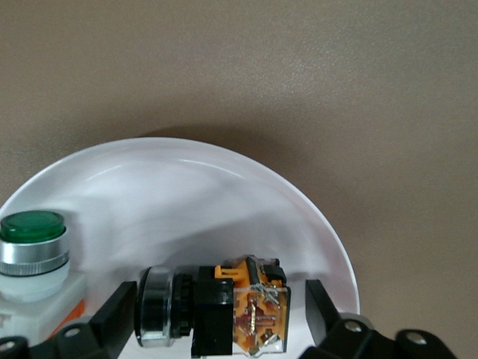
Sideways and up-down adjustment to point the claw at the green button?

left 78 mm; up 36 mm

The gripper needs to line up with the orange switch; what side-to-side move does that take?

left 2 mm

